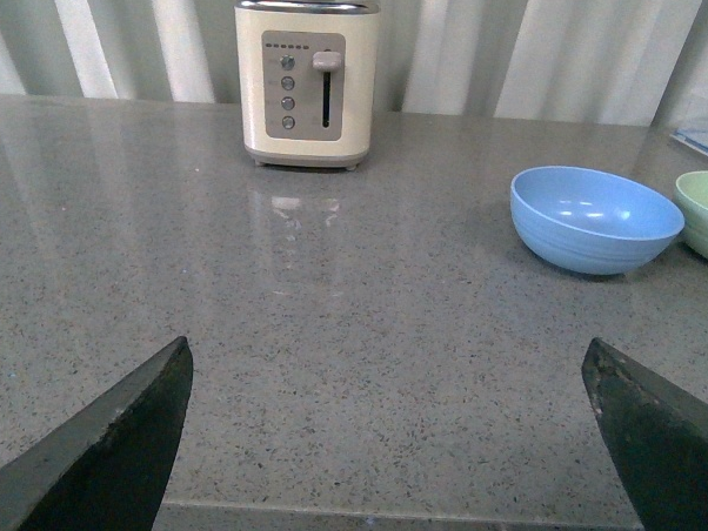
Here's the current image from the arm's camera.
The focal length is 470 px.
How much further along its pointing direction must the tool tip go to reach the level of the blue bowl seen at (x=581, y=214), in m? 0.322 meters
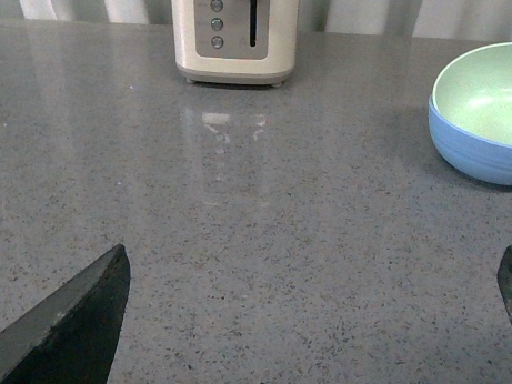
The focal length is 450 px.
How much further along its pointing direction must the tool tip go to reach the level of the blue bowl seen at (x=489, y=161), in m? 0.228 meters
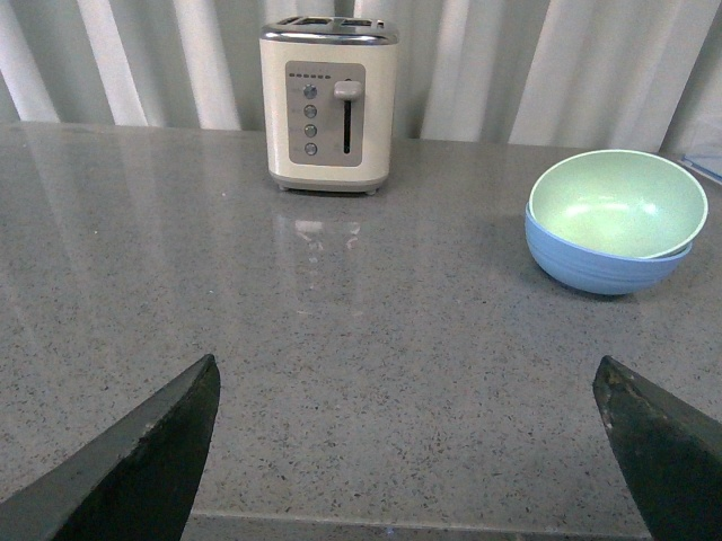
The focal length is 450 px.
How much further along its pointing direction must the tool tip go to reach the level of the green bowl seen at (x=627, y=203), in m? 0.319 meters
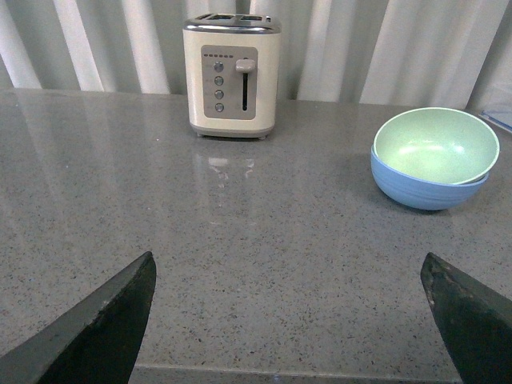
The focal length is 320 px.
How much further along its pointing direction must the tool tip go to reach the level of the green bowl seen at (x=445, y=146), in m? 0.318 meters
